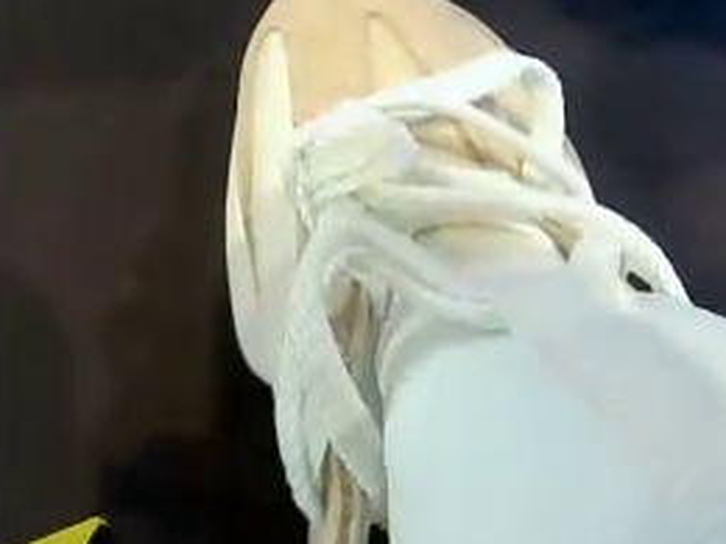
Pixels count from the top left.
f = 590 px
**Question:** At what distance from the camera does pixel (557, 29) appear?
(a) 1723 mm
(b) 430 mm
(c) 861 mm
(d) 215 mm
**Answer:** d

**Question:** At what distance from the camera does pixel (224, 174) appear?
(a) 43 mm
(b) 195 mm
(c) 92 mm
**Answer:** b

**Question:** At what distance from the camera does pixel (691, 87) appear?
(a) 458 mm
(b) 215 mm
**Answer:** b

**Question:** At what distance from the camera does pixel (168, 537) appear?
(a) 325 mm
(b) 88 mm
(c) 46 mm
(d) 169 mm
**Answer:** d

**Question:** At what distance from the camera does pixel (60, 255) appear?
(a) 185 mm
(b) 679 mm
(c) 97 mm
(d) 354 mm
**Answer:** a

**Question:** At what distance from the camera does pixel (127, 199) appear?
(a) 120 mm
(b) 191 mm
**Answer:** b

